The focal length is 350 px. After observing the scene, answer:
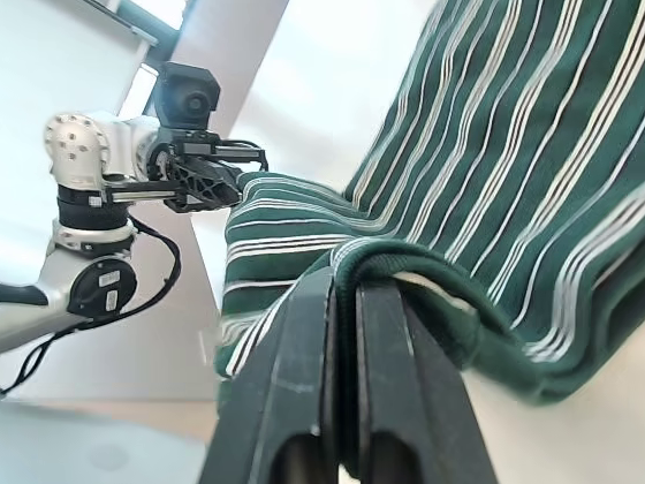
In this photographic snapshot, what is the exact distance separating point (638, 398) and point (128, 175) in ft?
1.28

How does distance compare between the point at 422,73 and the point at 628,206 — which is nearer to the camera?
the point at 628,206

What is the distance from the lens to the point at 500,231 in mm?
172

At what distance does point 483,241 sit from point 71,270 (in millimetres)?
389

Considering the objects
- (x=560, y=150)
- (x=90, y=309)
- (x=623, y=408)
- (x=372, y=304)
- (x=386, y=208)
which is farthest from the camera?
(x=90, y=309)

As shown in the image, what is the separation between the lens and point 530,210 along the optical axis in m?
0.16

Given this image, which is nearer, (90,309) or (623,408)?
(623,408)

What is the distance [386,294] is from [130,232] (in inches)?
15.20

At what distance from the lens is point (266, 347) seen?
62 mm

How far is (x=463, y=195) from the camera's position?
204mm

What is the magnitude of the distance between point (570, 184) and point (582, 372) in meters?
0.08

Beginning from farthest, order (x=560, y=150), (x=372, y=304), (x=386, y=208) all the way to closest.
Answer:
(x=386, y=208)
(x=560, y=150)
(x=372, y=304)

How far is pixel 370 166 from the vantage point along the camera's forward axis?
301 millimetres

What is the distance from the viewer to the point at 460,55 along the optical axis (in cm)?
25.3

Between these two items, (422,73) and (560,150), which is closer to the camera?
(560,150)

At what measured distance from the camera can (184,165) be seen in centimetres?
28.9

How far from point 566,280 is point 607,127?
0.07 meters

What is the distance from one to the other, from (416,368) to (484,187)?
0.527 ft

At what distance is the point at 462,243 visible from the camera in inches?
7.53

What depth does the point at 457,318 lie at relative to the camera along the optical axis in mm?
77

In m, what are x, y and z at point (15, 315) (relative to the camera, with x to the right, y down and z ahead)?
(-0.299, 0.072, 0.347)

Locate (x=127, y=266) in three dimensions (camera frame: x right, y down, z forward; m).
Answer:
(-0.212, 0.028, 0.389)

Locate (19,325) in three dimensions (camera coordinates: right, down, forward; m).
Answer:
(-0.298, 0.083, 0.349)
